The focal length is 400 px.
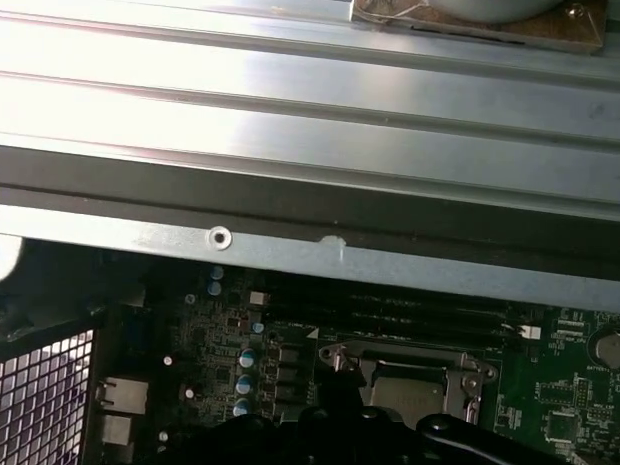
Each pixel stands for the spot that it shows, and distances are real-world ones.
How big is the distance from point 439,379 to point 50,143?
11.16 inches

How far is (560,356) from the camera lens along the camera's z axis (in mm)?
227

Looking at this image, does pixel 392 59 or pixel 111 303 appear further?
pixel 392 59

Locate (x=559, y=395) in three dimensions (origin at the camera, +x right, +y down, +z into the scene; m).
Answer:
(0.146, 0.095, 0.227)

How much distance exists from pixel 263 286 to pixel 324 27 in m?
0.172

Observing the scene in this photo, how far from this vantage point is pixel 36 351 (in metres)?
0.156

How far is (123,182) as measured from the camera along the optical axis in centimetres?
8.2

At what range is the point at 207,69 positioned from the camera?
256 millimetres

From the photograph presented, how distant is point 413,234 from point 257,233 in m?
0.032

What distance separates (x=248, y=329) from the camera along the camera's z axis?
22.8 centimetres

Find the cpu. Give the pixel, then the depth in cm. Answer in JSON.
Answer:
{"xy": [402, 393], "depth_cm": 22.1}

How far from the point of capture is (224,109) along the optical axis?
25.6 centimetres

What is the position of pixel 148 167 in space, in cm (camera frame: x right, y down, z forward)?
(-3.4, -1.3, 8.2)

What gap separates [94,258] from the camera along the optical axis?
5.54 inches

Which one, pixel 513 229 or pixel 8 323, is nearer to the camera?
pixel 513 229

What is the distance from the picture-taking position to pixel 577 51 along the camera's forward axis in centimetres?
25.3

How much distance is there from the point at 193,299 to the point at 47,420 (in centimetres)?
8.8

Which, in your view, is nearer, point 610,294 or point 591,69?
point 610,294

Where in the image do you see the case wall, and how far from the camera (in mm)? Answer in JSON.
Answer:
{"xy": [314, 260], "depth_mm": 82}
